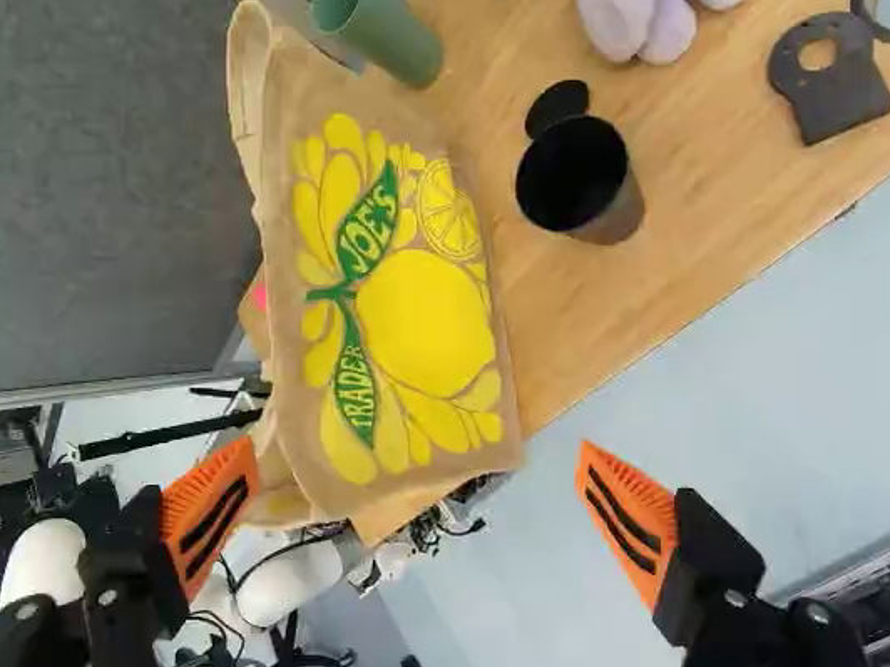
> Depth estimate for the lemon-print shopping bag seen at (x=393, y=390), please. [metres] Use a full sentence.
Seen from the camera, the lemon-print shopping bag seen at (x=393, y=390) lies at a depth of 0.421 metres.
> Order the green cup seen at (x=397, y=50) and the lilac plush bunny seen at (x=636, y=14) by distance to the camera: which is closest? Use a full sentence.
In this photo, of the green cup seen at (x=397, y=50) and the lilac plush bunny seen at (x=636, y=14), the one closer to the camera is the lilac plush bunny.
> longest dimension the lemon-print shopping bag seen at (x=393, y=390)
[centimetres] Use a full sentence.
From one end to the other, the lemon-print shopping bag seen at (x=393, y=390) is roughly 38.5 centimetres.
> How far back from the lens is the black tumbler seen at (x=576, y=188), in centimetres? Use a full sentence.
From where the picture was taken, the black tumbler seen at (x=576, y=188) is about 41.2 centimetres away.
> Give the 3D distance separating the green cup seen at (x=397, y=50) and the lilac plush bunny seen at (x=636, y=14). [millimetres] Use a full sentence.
The real-world distance between the green cup seen at (x=397, y=50) and the lilac plush bunny seen at (x=636, y=14) is approximately 280 millimetres.
